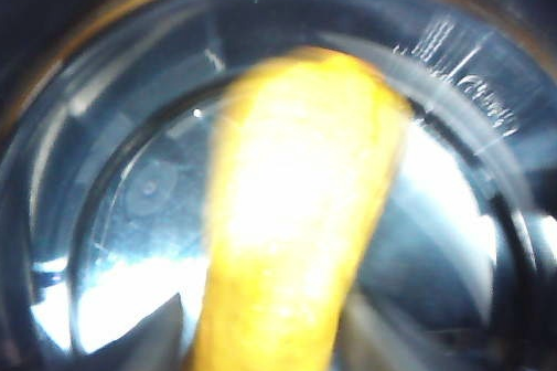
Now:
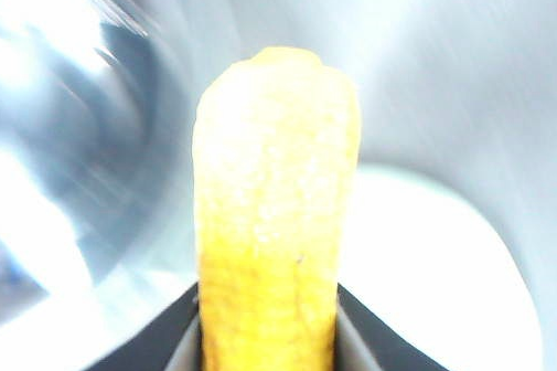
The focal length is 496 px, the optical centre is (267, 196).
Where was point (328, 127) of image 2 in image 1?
moved
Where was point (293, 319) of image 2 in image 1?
moved
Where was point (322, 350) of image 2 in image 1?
moved
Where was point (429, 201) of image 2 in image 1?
out of view
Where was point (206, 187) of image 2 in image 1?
moved
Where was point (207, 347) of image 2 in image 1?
moved
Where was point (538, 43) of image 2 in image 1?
out of view
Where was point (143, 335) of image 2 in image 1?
on the gripper
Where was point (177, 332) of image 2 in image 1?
on the gripper
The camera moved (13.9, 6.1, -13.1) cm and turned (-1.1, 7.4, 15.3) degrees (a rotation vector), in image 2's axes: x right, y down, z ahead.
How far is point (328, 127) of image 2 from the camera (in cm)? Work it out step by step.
Same point in image 1: it moved, so can't triangulate
Depth ≈ 10.2 cm
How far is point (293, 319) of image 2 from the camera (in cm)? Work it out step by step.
Same point in image 1: it moved, so can't triangulate
Depth ≈ 10.1 cm
